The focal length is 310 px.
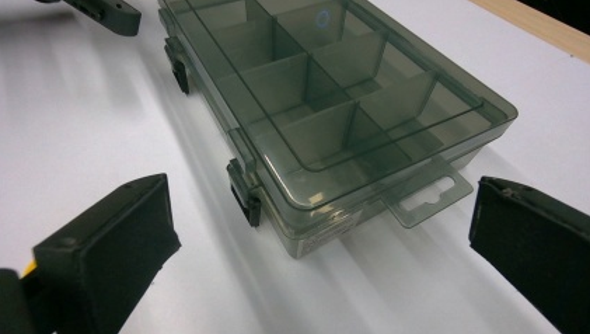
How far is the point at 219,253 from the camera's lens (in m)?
0.153

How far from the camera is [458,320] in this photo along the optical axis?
0.138 meters

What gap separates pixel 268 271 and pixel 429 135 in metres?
0.099

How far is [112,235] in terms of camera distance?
0.204 feet

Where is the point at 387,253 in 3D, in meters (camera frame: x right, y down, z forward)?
(0.047, 0.044, 0.156)

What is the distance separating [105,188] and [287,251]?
111mm

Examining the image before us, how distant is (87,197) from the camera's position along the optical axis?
0.170m

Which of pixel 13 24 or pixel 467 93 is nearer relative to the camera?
pixel 467 93

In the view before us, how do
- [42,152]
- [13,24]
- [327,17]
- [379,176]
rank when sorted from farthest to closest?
[13,24] → [327,17] → [42,152] → [379,176]

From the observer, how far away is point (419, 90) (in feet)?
0.609

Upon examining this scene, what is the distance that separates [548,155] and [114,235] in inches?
9.61

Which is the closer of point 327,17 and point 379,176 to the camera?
point 379,176

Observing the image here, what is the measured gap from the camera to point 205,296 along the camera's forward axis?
0.462ft

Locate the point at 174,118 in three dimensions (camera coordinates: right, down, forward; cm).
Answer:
(-8.2, -3.3, 20.7)

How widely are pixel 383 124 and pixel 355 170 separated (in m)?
0.088

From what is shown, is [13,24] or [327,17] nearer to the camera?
[327,17]

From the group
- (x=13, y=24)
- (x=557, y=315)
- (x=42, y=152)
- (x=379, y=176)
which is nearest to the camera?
(x=557, y=315)

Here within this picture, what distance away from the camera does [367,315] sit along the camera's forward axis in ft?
0.454

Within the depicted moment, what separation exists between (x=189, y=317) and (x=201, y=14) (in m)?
0.207

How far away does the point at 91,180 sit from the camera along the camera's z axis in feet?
0.578

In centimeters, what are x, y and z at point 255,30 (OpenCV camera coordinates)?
(-2.7, -9.5, 21.1)

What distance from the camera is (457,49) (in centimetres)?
26.8

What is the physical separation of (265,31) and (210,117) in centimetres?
7.2
